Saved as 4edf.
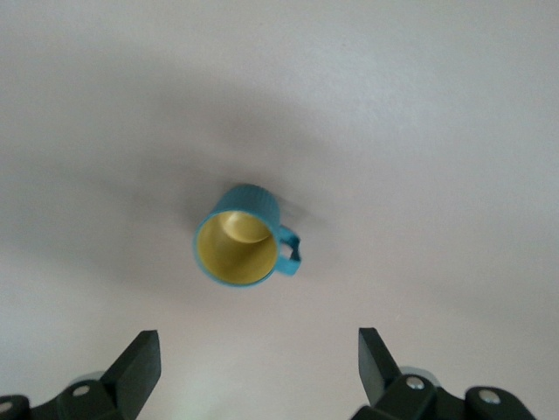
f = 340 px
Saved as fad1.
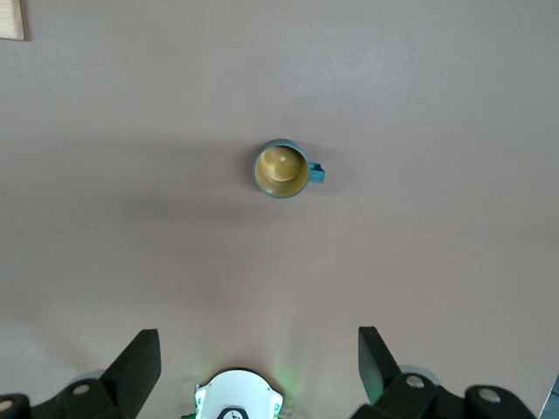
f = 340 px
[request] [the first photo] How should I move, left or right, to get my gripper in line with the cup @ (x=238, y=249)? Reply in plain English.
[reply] To center on the cup @ (x=238, y=249), the arm must translate left.
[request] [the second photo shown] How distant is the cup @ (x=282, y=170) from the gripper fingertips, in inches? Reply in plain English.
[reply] Measured from the fingertips, the cup @ (x=282, y=170) is 17.1 inches away.
